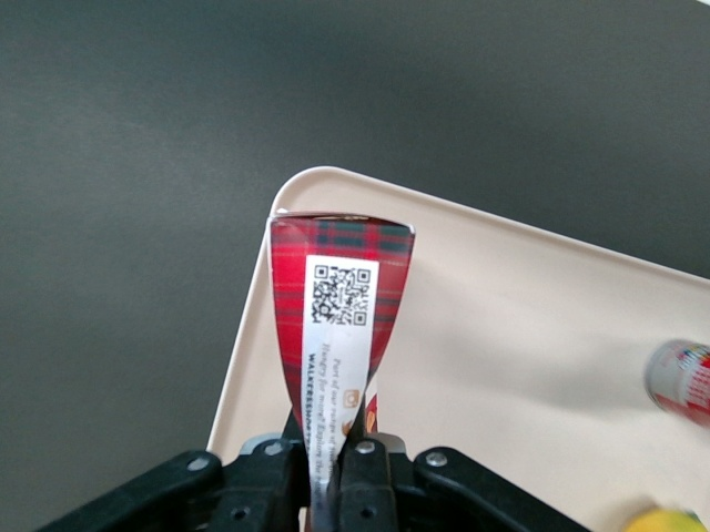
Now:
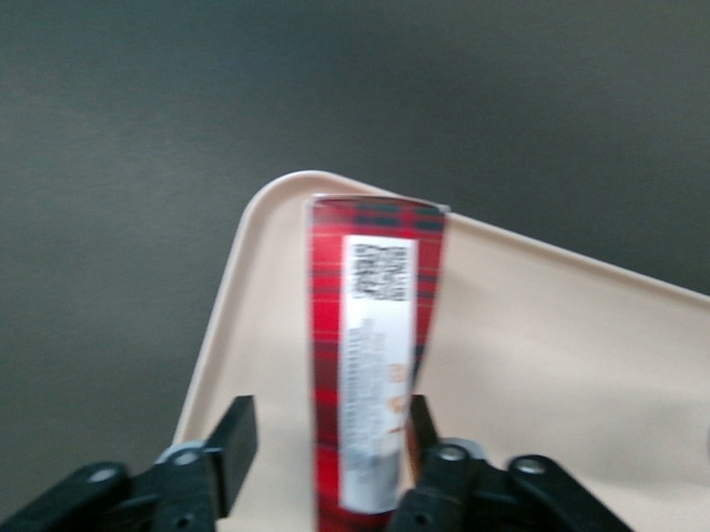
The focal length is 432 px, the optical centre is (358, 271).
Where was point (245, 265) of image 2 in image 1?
hidden
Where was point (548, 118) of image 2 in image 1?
[516, 116]
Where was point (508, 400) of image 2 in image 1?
[485, 345]
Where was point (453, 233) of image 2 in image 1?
[437, 212]
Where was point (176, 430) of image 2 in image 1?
[225, 371]
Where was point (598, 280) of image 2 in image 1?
[557, 248]
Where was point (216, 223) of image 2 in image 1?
[250, 209]
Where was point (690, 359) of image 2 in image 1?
[631, 310]
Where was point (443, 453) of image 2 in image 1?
on the gripper
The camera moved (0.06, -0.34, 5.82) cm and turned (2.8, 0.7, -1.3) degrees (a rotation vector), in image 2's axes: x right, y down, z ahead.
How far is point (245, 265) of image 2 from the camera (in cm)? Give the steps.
Match in image 1: hidden, so can't triangulate
Estimated depth ≈ 21.6 cm
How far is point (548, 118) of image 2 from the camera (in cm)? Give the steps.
Match in image 1: (516, 116)
Lens distortion: small
With the camera's turn undone = (516, 116) rotated by (-2.8, -0.7, 1.3) degrees = (511, 144)
Shift in x = 511 - 548 = -37 px
Pixels from centre = 511 - 358 = 153 px
Depth = (focal length × move right - pixels from centre × move ahead) / shift = (432 × 0.06 - 153 × 5.82) / (-37) = (25.92 - 890.46) / (-37) = -864.54 / (-37) = 23.4 cm
